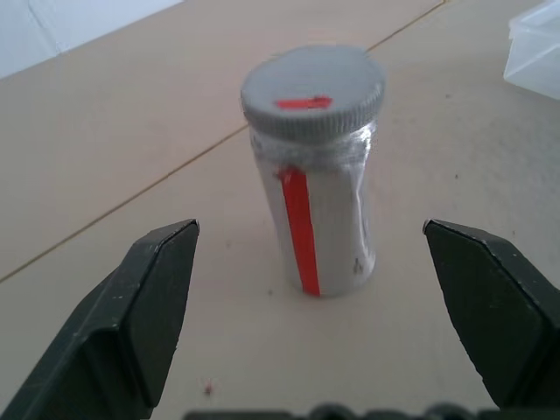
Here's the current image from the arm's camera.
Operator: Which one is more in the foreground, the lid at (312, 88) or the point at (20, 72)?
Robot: That would be the lid at (312, 88).
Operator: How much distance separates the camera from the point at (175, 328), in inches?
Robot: 3.2 in.
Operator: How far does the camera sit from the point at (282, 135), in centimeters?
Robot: 10.4 cm from the camera.
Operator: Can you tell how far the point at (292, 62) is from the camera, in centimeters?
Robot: Looks like 12.0 cm.
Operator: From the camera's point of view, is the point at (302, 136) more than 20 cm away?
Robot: No
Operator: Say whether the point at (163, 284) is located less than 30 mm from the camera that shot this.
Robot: No
